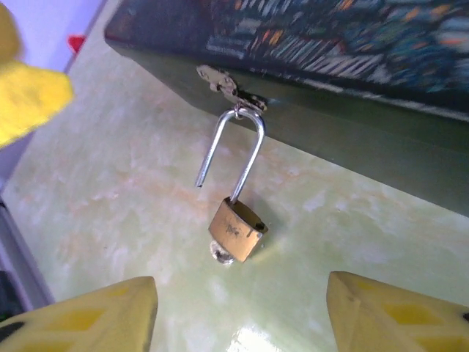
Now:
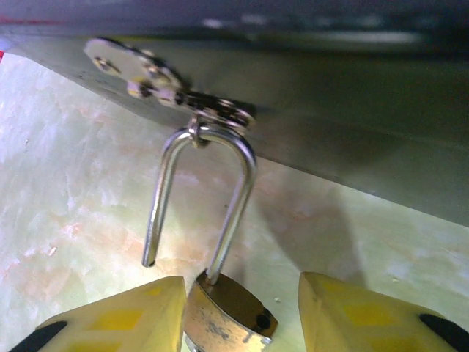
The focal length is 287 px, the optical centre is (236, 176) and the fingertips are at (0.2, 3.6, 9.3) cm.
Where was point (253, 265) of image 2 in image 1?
[258, 203]
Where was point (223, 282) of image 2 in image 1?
[239, 205]
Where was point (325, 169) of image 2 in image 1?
[310, 145]
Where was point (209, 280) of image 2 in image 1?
[231, 201]
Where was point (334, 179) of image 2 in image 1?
[314, 153]
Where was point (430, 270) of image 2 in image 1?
[357, 206]
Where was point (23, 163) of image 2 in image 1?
[94, 134]
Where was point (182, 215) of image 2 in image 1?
[215, 173]
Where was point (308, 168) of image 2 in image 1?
[299, 144]
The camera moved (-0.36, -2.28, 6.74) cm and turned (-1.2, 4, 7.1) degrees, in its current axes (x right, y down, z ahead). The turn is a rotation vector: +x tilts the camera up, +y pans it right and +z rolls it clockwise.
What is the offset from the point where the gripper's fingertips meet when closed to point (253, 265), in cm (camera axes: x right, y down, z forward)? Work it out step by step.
In image 1: (258, 203)
Lens distortion: small
Corrected for the turn = (258, 203) rotated by (1.2, -4, -7.1) degrees = (241, 195)
Parallax in y = 195 - 265 = -70 px
Pixels from centre = 195 - 176 = 19 px
Depth = (focal length * move down - pixels from centre * move ahead) / parallax = (287 * (-2.28) - 19 * 6.74) / (-70) = (-654.36 - 128.06) / (-70) = -782.42 / (-70) = 11.2 cm
Right of the camera = (x - centre x) * depth / focal length = (253 - 236) * 11.2 / 287 = 0.7 cm
Down from the camera = (y - centre y) * depth / focal length = (265 - 176) * 11.2 / 287 = 3.5 cm
Offset = (right, down, depth) - fingertips = (0.7, 3.5, 11.2) - (0.2, 3.6, 9.3) = (0.5, -0.1, 1.9) cm
Between the fingers? no
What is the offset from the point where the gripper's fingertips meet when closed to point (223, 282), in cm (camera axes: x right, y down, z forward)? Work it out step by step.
In image 1: (239, 205)
Lens distortion: small
Corrected for the turn = (239, 205) rotated by (1.2, -4, -7.1) degrees = (222, 200)
Parallax in y = 200 - 282 = -82 px
Pixels from centre = 200 - 176 = 24 px
Depth = (focal length * move down - pixels from centre * move ahead) / parallax = (287 * (-2.28) - 24 * 6.74) / (-82) = (-654.36 - 161.76) / (-82) = -816.12 / (-82) = 10.0 cm
Right of the camera = (x - centre x) * depth / focal length = (223 - 236) * 10.0 / 287 = -0.5 cm
Down from the camera = (y - centre y) * depth / focal length = (282 - 176) * 10.0 / 287 = 3.7 cm
Offset = (right, down, depth) - fingertips = (-0.5, 3.7, 10.0) - (0.2, 3.6, 9.3) = (-0.7, 0.1, 0.7) cm
Between the fingers? maybe
